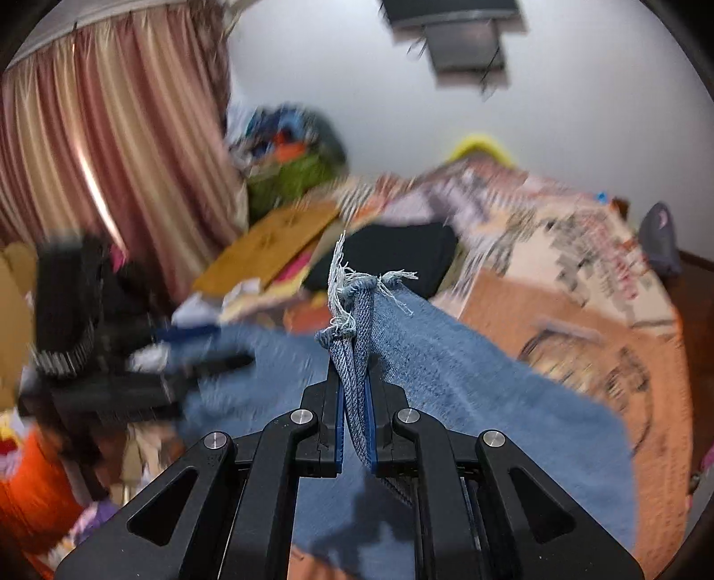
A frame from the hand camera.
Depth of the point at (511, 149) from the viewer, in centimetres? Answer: Roughly 117.1 centimetres from the viewpoint.
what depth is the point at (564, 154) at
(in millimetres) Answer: 1000 millimetres.
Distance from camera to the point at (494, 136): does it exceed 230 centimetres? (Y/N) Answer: N
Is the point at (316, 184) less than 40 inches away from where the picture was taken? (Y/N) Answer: N
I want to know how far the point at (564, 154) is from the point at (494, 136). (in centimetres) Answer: Somewhere around 42.4 centimetres.
